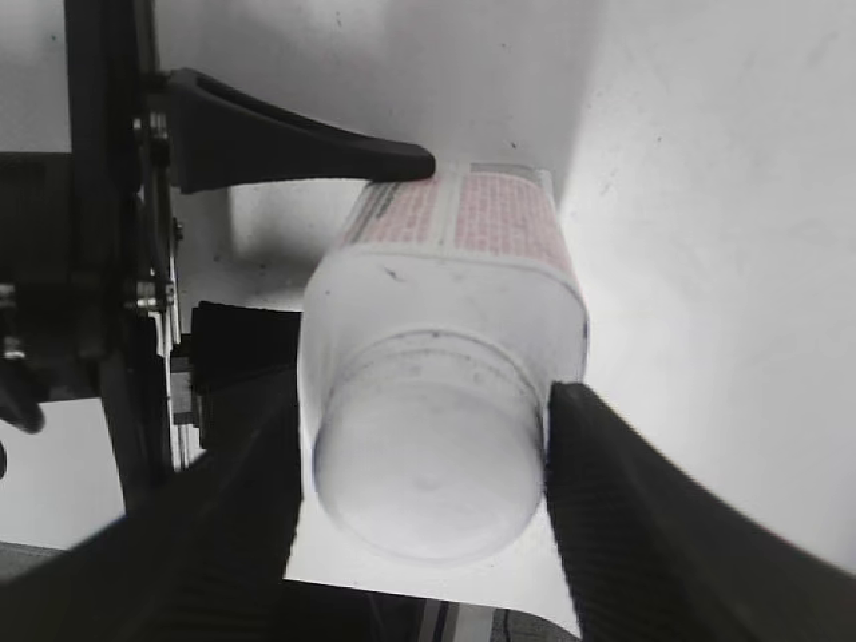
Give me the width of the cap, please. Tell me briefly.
roughly 37mm

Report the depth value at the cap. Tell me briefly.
Roughly 104mm from the viewpoint.

